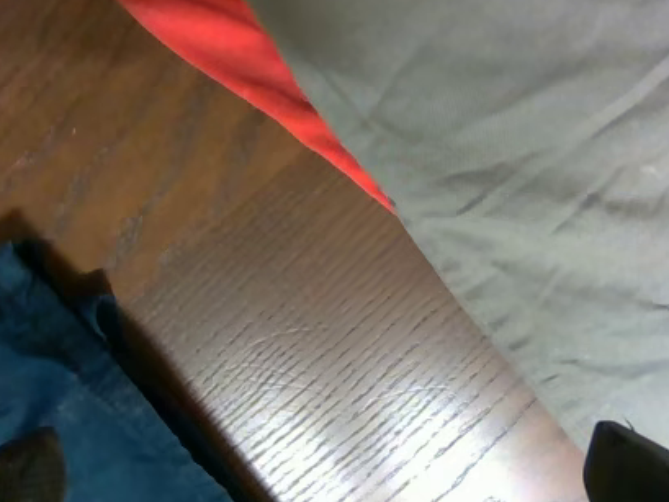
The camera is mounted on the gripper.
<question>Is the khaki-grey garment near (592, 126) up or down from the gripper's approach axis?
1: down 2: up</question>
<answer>2</answer>
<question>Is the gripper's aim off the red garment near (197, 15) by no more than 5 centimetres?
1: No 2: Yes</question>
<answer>1</answer>
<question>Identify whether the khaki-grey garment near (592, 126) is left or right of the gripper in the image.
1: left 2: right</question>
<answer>2</answer>
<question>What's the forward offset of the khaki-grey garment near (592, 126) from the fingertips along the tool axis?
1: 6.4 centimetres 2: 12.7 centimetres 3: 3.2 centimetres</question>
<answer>2</answer>
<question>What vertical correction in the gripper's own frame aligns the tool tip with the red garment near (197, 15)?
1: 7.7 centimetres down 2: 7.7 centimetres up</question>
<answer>2</answer>
